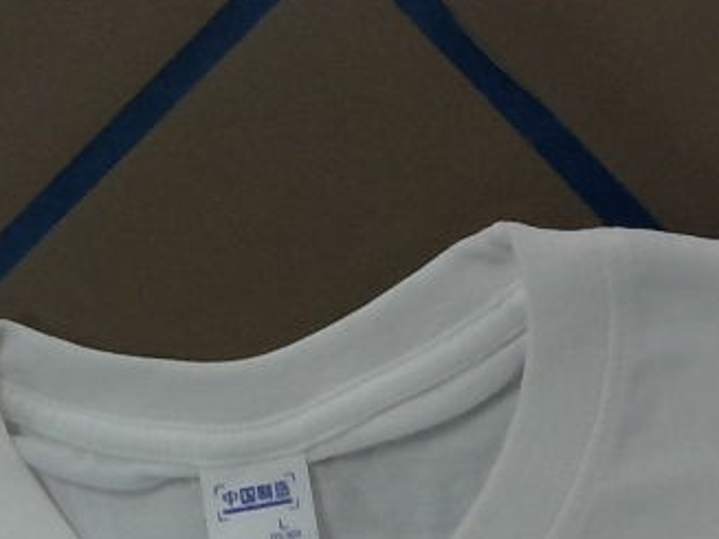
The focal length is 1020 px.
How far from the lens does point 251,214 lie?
28.1 centimetres

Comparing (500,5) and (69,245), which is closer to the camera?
(500,5)

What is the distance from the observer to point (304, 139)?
0.28m

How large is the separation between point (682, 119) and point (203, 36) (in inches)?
5.08

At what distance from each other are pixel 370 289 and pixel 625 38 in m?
0.09

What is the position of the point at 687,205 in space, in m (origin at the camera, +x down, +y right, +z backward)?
(-0.016, 0.083, -0.266)

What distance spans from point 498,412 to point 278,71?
4.24 inches

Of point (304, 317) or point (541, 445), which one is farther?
point (304, 317)

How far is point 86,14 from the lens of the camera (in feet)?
0.93

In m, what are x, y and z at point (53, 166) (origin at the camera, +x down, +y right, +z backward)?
(-0.030, -0.088, -0.287)

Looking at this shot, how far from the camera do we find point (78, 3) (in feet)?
0.93

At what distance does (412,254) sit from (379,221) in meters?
0.01

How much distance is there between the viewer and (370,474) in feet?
0.88

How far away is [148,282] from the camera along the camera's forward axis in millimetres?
286

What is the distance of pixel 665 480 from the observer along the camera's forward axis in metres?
0.26

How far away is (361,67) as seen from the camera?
0.27 meters

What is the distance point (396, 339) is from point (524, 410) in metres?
0.04

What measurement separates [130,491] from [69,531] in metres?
0.02

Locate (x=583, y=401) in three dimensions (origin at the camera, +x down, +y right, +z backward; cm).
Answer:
(3.2, 5.4, -25.6)

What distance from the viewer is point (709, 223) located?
0.871 feet
